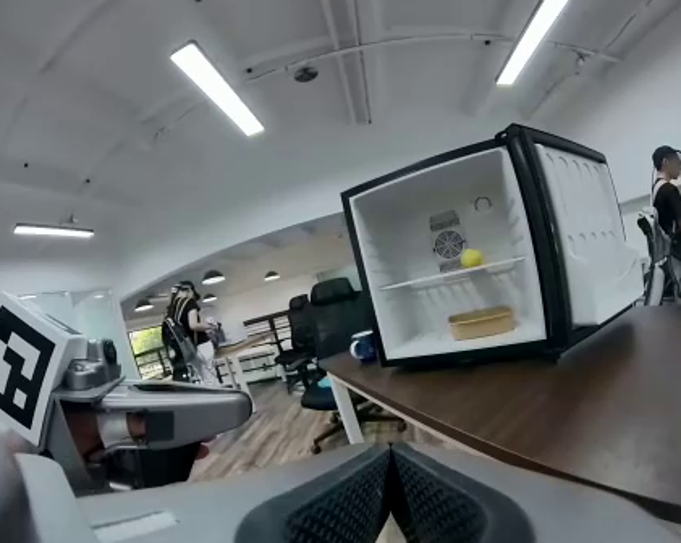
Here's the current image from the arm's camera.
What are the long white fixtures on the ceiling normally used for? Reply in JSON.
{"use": "lighting the room"}
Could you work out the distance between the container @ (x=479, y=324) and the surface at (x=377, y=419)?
1444 mm.
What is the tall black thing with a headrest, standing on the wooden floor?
It is an office chair.
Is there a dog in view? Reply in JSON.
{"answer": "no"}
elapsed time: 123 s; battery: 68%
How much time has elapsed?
The elapsed time is 123 s.
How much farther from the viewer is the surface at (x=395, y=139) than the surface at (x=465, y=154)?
2885 mm.
